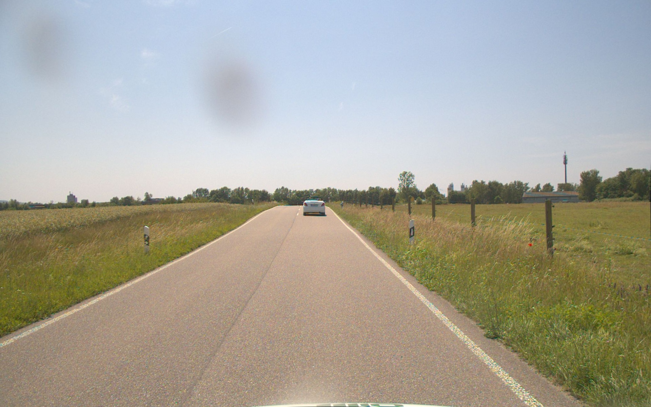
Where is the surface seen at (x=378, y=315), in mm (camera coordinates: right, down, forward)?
(628, 1455, 7237)

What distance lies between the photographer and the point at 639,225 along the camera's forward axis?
22098 millimetres

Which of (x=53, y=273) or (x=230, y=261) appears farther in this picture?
(x=230, y=261)

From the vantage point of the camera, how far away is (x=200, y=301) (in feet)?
27.9

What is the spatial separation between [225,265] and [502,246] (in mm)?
6362

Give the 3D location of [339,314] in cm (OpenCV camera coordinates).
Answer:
(12, 145, 733)

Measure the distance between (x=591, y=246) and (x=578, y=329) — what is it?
8890 millimetres

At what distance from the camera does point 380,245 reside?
57.5ft

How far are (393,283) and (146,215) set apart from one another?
25.7 meters

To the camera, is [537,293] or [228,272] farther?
[228,272]

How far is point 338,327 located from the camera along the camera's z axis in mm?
6462

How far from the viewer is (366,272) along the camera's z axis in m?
11.3

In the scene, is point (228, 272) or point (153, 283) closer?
point (153, 283)

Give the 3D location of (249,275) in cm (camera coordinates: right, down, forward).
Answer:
(-163, 144, 1098)

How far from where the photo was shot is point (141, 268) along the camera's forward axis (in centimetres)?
1227

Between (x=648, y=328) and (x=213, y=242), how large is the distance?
1663 cm

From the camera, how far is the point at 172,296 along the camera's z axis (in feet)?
29.2

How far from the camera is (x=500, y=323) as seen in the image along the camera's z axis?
6340 millimetres

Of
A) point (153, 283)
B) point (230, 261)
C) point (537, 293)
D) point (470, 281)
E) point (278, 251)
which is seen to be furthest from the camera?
point (278, 251)

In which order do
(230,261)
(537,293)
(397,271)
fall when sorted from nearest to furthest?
1. (537,293)
2. (397,271)
3. (230,261)

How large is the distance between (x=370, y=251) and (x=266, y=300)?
8.08 metres

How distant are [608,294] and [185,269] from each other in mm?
8803

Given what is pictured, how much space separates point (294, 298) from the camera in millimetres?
8411
